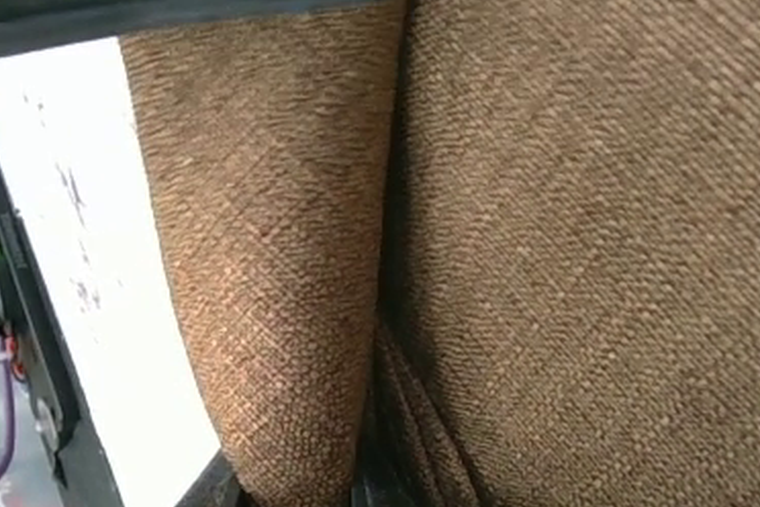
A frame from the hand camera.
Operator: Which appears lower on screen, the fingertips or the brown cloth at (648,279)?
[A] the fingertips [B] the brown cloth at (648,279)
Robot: A
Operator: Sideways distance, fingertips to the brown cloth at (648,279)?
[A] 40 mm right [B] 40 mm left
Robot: A
